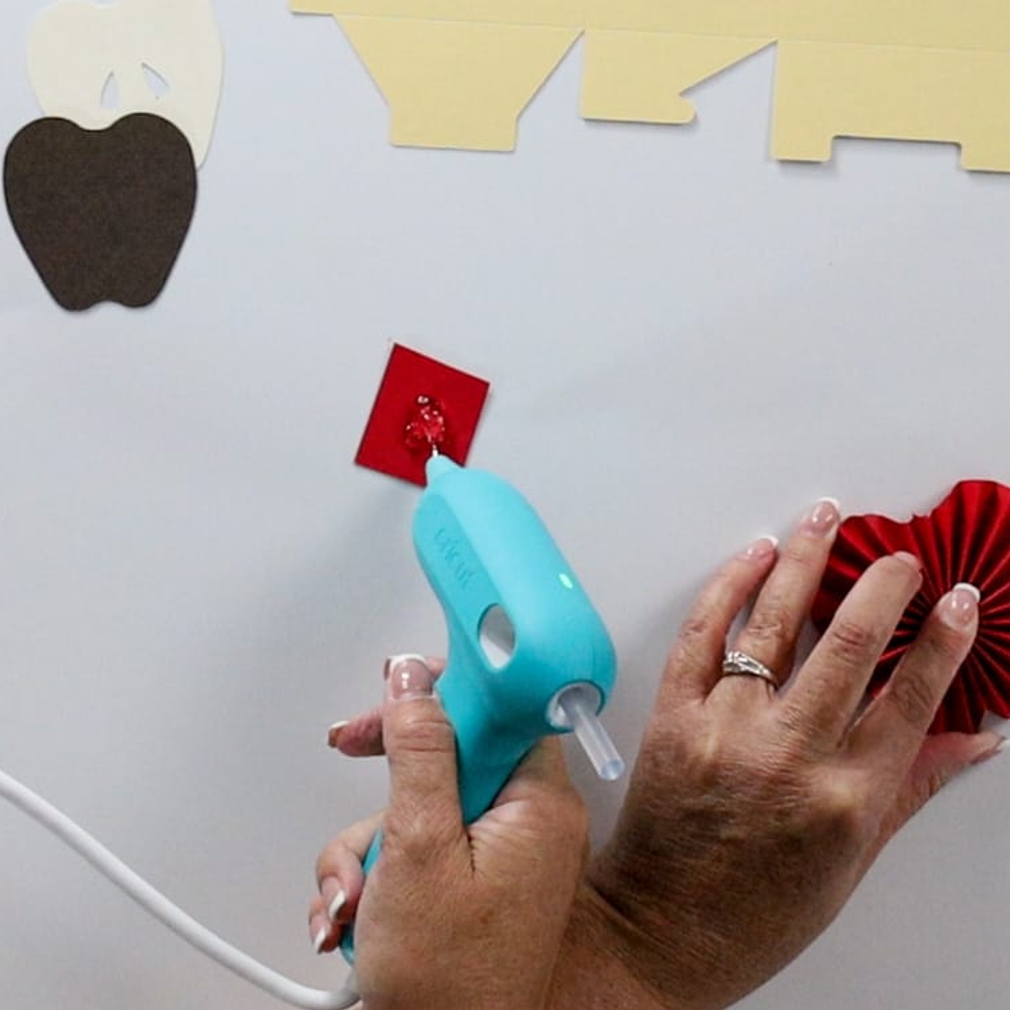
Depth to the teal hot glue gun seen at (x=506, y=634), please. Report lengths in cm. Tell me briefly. 62.1 centimeters, roughly.
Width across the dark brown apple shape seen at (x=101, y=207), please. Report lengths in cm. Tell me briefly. Looks like 6.2 centimeters.
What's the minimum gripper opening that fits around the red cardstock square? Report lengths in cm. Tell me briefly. The red cardstock square: about 3.9 centimeters.
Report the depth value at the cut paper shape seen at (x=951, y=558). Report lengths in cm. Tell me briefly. Close to 70.9 centimeters.
